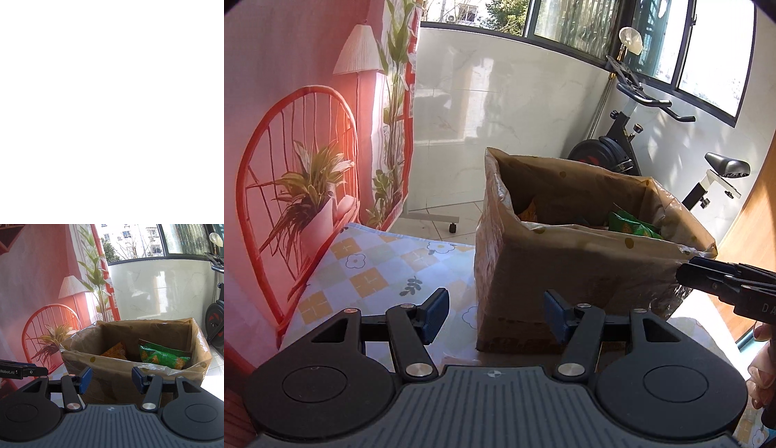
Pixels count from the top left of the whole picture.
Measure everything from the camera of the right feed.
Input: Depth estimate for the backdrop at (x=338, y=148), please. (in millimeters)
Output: The camera is 466 mm from the backdrop at (x=338, y=148).
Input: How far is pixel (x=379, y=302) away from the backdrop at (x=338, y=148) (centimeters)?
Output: Estimated: 34.7 cm.
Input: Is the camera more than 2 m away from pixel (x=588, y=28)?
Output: No.
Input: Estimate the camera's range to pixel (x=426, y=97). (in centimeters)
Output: The camera is 104.8 cm from pixel (x=426, y=97).
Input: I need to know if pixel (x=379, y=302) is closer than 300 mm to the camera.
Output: No.
